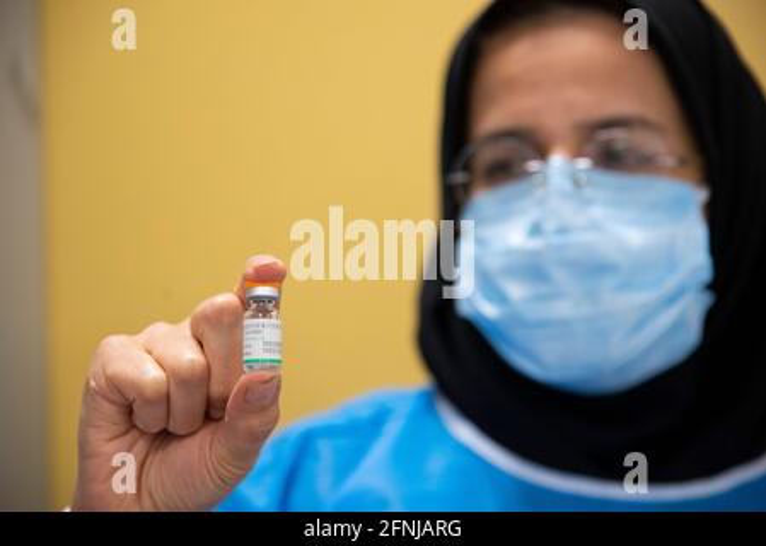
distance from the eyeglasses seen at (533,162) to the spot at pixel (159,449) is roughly 25.8 centimetres
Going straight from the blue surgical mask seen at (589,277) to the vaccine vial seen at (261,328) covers 19.8 centimetres.
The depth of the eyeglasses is 47.5 centimetres.
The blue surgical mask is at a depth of 44.0 centimetres.
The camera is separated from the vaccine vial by 32.4 centimetres.
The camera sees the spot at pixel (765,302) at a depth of 46.9 centimetres.
